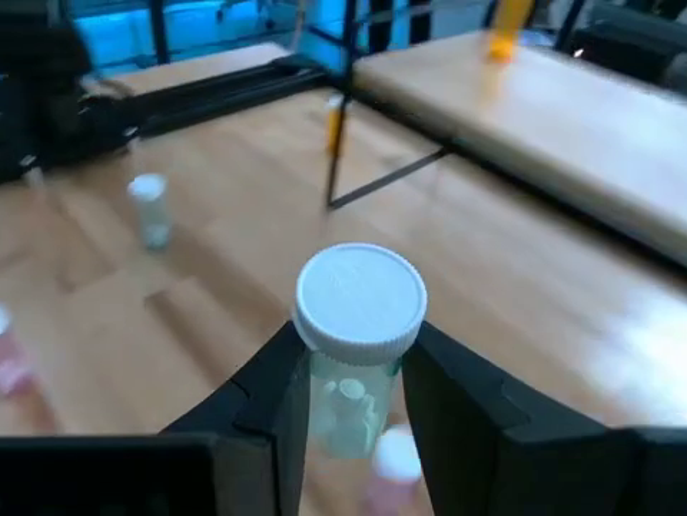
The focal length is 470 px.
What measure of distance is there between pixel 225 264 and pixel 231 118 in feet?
0.906

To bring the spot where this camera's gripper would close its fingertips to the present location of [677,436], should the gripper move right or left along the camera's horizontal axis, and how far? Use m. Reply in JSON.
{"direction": "right", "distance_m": 0.022}

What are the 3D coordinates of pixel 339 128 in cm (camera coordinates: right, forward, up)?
(-0.4, 41.6, 11.6)

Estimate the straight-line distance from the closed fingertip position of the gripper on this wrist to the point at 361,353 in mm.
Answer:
25

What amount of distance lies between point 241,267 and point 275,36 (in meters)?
3.276

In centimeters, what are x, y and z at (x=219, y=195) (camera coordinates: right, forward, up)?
(-12.8, 47.2, 6.4)

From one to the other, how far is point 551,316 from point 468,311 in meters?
0.073

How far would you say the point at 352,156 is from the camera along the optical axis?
1.837 ft

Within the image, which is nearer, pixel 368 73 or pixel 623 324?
pixel 368 73

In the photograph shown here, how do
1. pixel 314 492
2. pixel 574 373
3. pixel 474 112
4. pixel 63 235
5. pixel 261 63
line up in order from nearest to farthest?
1. pixel 314 492
2. pixel 474 112
3. pixel 574 373
4. pixel 63 235
5. pixel 261 63

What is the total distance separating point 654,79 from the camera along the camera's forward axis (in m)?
2.382

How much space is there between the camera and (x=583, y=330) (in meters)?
0.399

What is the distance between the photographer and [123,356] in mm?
321

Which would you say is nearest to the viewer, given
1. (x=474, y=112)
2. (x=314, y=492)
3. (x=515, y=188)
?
(x=314, y=492)

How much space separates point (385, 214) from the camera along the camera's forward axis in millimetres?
485

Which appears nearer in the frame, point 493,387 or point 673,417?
point 493,387

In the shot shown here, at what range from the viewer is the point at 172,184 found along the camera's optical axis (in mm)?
476

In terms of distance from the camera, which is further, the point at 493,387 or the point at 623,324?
the point at 623,324

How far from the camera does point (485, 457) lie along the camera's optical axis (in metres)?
0.064

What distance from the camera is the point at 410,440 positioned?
238mm

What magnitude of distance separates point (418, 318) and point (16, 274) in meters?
0.392

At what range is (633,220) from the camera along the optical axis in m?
0.275

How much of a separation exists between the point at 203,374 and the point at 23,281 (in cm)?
17.6

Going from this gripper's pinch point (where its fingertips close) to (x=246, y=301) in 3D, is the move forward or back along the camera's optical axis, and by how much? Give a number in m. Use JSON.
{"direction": "forward", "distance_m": 0.264}

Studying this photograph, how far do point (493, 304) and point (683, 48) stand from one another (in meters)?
2.903

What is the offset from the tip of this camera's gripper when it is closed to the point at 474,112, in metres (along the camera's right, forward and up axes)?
(0.088, 0.225, 0.121)

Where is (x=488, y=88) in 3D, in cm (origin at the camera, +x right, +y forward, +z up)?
(11.3, 36.9, 13.3)
